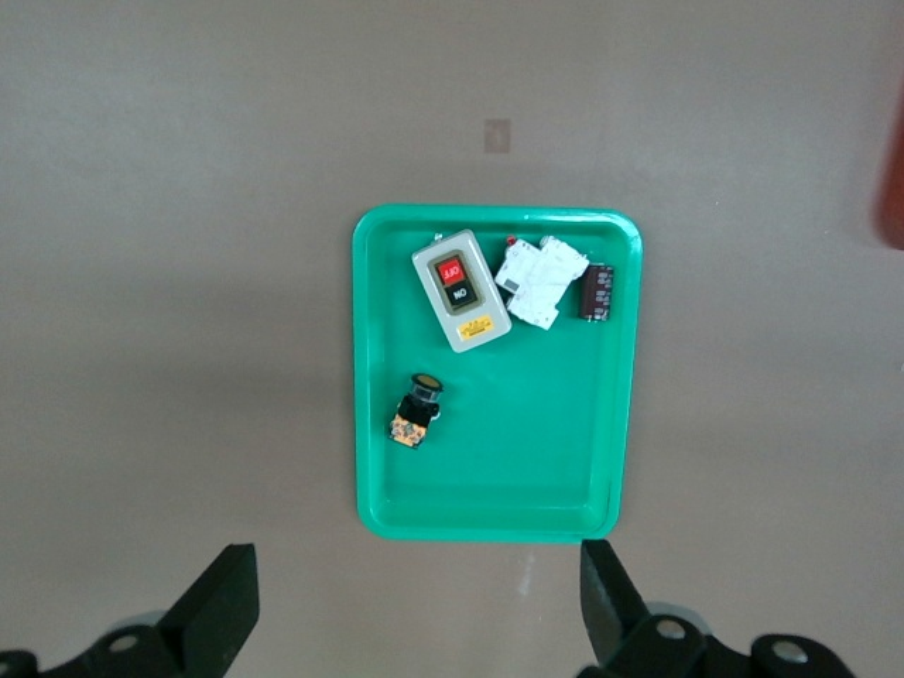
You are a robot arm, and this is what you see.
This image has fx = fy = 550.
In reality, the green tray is 264 mm wide.
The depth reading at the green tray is 567 mm.
